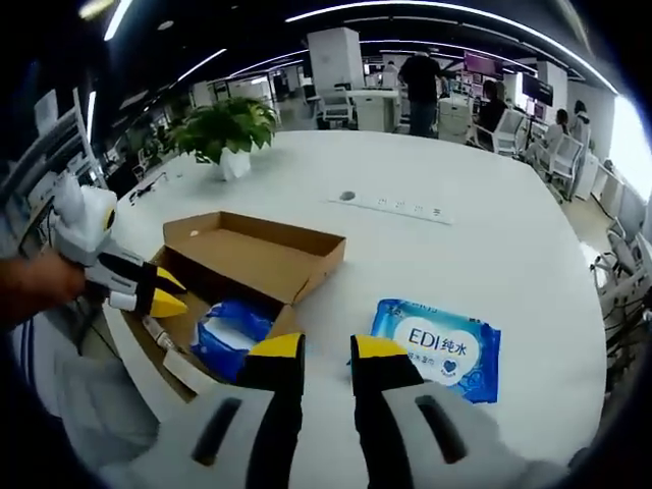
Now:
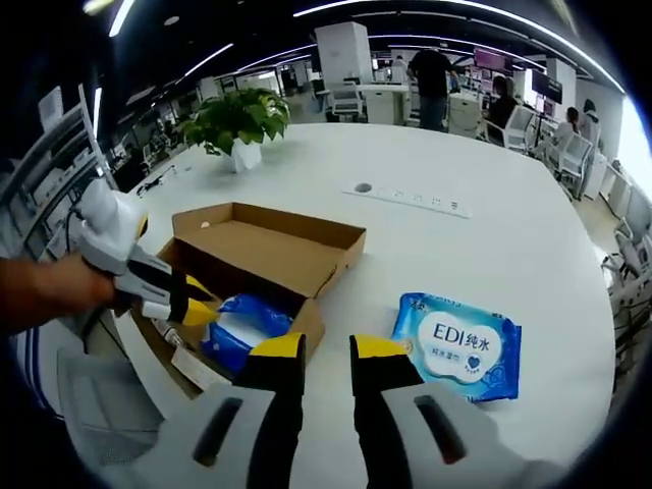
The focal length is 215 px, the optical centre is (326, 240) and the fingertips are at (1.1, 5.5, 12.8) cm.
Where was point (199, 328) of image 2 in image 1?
[187, 332]
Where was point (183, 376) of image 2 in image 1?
[175, 377]
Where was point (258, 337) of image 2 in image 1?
[242, 340]
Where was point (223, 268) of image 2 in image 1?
[211, 277]
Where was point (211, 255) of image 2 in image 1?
[198, 263]
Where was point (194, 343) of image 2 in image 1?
[184, 346]
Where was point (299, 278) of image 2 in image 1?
[278, 285]
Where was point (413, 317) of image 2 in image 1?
[389, 322]
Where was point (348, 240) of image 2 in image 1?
[327, 249]
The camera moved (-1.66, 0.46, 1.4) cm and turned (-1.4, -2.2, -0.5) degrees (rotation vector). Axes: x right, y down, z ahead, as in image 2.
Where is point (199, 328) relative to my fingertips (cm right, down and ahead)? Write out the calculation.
In image 1: (187, 332)
Lens distortion: too large to triangulate
Estimated depth ≈ 26.7 cm
Right of the camera ≈ -19.5 cm
Down from the camera ≈ 13.5 cm
From the fingertips = (right, down, depth) - fingertips = (-19.5, 13.5, 26.7) - (1.1, 5.5, 12.8) = (-20.6, 8.0, 13.9) cm
If I closed now, would that point be between the fingertips? no
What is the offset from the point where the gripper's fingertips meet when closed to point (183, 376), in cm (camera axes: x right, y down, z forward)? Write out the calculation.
In image 1: (175, 377)
Lens distortion: too large to triangulate
Estimated depth ≈ 16.6 cm
Right of the camera ≈ -16.2 cm
Down from the camera ≈ 15.4 cm
From the fingertips = (right, down, depth) - fingertips = (-16.2, 15.4, 16.6) - (1.1, 5.5, 12.8) = (-17.3, 9.9, 3.8) cm
If I closed now, would that point be between the fingertips? no
